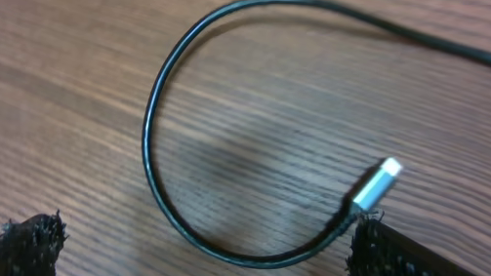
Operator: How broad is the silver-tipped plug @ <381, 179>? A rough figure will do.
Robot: 1 cm
